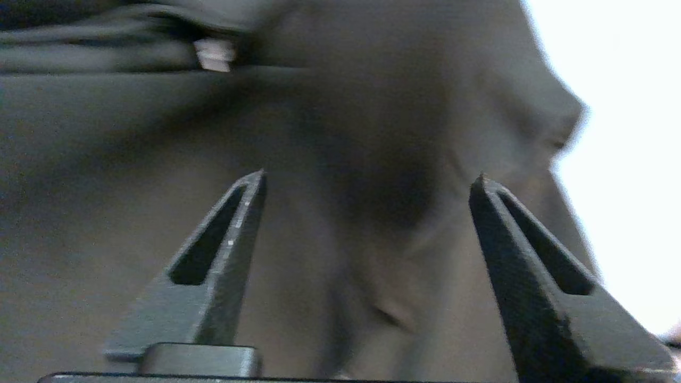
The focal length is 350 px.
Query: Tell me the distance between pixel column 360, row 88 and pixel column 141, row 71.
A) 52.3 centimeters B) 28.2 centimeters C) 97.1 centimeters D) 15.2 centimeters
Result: D
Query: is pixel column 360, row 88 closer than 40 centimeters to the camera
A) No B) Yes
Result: B
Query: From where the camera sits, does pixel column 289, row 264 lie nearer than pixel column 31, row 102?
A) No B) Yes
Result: A
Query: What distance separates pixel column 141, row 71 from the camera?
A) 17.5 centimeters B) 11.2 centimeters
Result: A
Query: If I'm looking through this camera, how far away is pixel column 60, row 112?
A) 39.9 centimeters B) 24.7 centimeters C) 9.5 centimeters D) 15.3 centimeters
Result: D
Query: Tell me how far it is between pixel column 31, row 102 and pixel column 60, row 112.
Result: 1.0 centimeters
